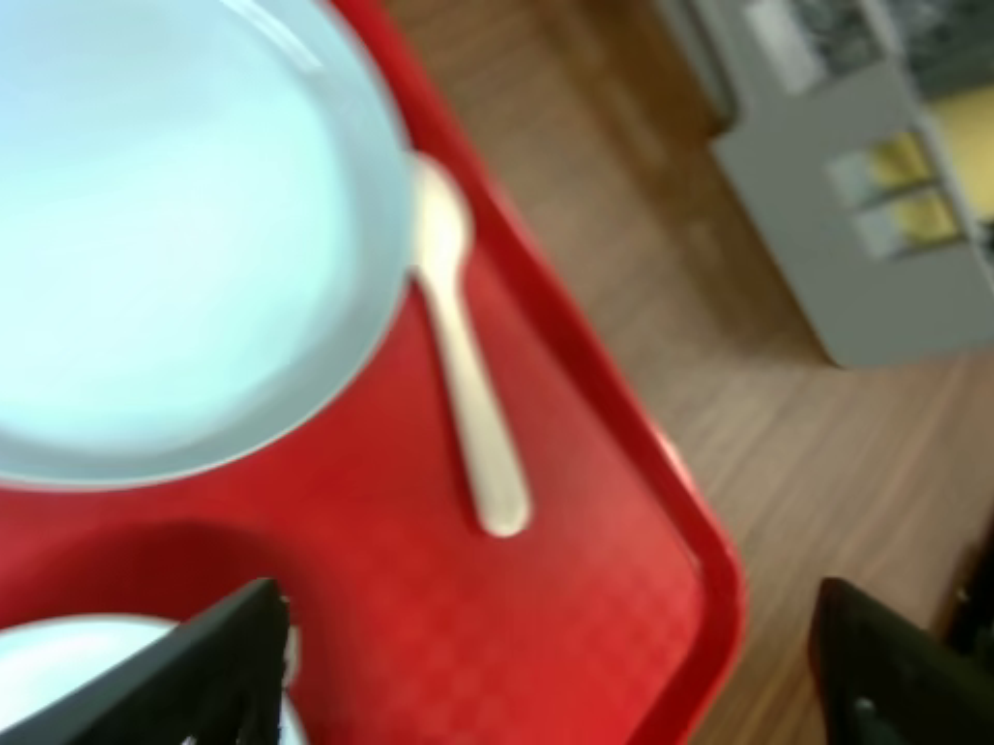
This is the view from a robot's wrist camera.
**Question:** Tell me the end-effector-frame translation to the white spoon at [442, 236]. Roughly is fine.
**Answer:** left 2 inches, up 0 inches and forward 7 inches

